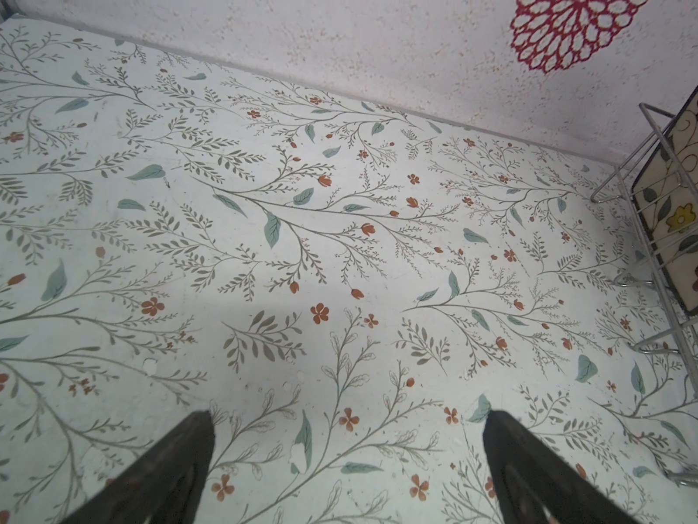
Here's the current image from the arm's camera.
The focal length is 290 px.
Say how far point (675, 281) is from point (466, 43).
A) 770 millimeters
B) 385 millimeters
B)

Please identify which of point (225, 243) and point (675, 281) is nearest the camera.
A) point (225, 243)
B) point (675, 281)
A)

If I'm looking through this camera, how far away is point (336, 31)?
A) 225 millimeters
B) 411 millimeters
B)

Of point (566, 112) and point (466, 43), which lies nearer to the camera?
A) point (466, 43)
B) point (566, 112)
A)

What's the depth to point (282, 178)?
A) 632 millimeters
B) 449 millimeters
C) 319 millimeters
D) 226 millimeters
C)

From this vantage point, how far off is point (642, 69)?
A) 82 millimeters
B) 144 millimeters
C) 255 millimeters
D) 450 millimeters
D)

Work out how far point (282, 178) is from point (336, 31).
A) 245 millimeters
B) 1027 millimeters
C) 119 millimeters
D) 501 millimeters
A)

